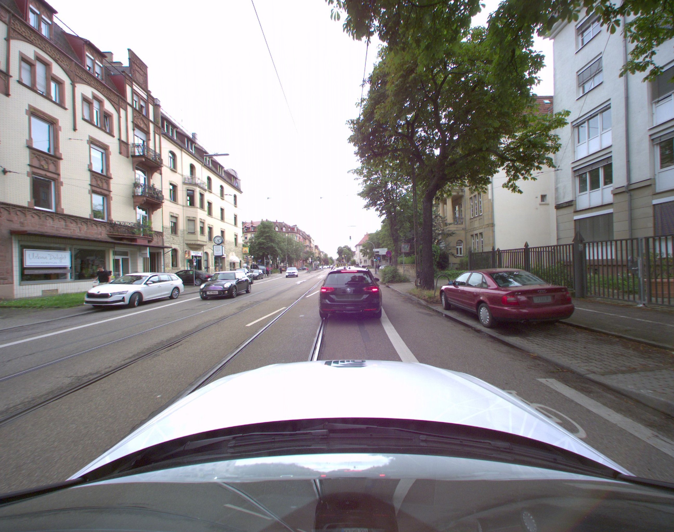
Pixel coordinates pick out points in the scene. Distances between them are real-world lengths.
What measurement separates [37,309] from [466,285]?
16.4 m

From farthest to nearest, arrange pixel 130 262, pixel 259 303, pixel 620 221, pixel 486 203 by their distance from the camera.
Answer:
pixel 486 203 > pixel 130 262 > pixel 620 221 > pixel 259 303

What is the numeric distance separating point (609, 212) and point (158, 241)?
34013 mm

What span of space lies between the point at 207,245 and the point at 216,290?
24.0 metres

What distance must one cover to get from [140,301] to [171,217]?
18852mm

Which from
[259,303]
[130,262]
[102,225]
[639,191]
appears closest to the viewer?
[259,303]

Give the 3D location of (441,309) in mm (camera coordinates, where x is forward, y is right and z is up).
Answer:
(8930, 3521, -1562)

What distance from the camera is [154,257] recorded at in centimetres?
2485

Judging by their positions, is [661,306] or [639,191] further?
[639,191]

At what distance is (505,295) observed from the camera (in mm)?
5741

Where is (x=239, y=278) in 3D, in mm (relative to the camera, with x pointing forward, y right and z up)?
(14322, -5795, -781)

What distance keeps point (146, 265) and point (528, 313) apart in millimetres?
28331

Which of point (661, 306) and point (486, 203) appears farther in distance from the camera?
point (486, 203)

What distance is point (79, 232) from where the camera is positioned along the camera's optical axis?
56.1 ft

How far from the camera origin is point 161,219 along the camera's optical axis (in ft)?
82.6

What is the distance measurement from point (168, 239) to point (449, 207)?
30.5m

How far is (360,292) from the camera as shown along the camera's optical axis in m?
6.43

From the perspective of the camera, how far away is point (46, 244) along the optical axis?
50.2ft

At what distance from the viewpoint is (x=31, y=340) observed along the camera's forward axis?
596cm

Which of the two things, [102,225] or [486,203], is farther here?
[486,203]

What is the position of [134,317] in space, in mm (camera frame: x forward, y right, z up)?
(8511, -7013, -1774)

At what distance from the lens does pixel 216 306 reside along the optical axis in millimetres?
10380

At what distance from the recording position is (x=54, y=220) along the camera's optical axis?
51.0 feet
